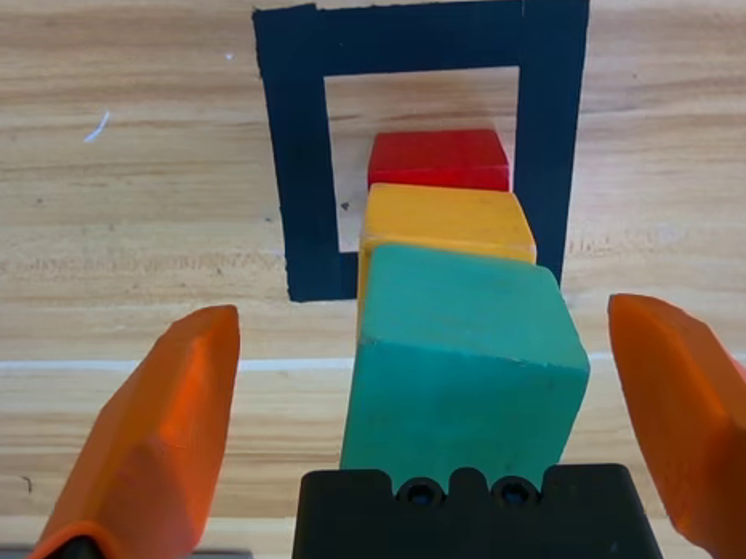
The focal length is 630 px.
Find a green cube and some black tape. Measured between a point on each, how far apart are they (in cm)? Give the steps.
Green cube: pixel (471, 372), depth ≈ 11.0 cm
Black tape: pixel (308, 44), depth ≈ 19.8 cm
Offset in the image plane ≈ 10.0 cm
Depth offset = 19.8 - 11.0 = 8.8 cm
Distance = √(offset in the image plane² + depth offset²) = √(10.0² + 8.8²) = 13.3 cm
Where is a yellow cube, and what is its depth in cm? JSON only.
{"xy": [481, 223], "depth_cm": 14.9}
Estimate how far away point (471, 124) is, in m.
0.208
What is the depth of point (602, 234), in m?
0.224
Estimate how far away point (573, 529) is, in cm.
7.1
